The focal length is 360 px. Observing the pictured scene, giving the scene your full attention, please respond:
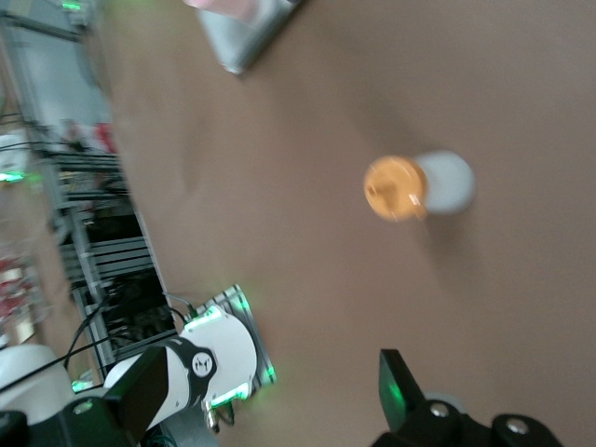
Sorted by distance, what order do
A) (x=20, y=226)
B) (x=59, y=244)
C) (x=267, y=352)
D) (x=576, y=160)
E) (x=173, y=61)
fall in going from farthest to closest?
(x=20, y=226) → (x=59, y=244) → (x=173, y=61) → (x=267, y=352) → (x=576, y=160)

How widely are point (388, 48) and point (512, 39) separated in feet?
0.473

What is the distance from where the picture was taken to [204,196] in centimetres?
73.9

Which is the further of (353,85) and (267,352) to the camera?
(267,352)

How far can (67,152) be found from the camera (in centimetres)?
154.1

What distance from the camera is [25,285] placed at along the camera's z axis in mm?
1592

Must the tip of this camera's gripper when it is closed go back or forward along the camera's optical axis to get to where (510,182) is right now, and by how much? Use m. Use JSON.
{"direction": "forward", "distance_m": 0.230}

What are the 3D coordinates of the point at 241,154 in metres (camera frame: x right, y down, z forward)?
(-0.107, -0.130, 0.659)

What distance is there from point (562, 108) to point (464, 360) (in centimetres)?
30.5

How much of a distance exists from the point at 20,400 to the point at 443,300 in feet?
1.751

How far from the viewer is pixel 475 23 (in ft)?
1.316

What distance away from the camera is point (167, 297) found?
0.869 meters

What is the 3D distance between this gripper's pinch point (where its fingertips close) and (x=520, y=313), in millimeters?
352

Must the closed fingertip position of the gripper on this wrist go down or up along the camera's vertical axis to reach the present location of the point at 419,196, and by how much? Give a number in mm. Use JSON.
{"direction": "up", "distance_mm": 84}

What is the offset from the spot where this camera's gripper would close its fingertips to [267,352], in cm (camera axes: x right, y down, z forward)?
(-5.0, 17.7, 50.4)

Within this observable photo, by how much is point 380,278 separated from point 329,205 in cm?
13.3

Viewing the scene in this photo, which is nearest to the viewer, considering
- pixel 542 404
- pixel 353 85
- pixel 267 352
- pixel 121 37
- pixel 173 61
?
pixel 542 404

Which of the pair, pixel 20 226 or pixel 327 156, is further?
pixel 20 226

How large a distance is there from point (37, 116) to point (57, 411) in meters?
1.531

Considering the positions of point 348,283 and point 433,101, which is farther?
point 348,283

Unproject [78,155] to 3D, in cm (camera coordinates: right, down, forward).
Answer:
(-98.0, -31.0, 158.0)

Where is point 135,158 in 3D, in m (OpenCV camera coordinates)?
(-0.412, -0.166, 0.897)

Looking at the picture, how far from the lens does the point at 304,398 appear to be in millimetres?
621

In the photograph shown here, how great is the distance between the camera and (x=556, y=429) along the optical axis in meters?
0.390

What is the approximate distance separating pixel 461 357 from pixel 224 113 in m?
0.557

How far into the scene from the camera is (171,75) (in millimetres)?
768

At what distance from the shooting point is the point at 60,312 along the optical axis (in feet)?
4.826
